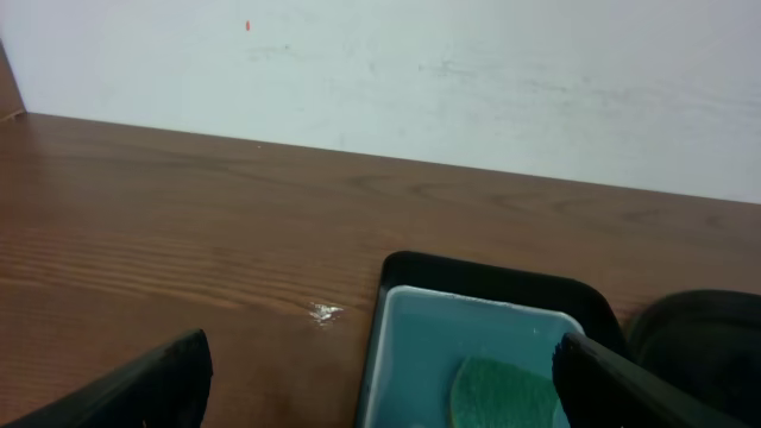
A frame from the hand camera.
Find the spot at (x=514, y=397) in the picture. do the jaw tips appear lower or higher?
higher

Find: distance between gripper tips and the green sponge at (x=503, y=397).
18 cm

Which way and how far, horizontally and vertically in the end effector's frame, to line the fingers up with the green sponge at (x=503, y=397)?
8 cm right, 14 cm down

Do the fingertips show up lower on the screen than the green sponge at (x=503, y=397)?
no

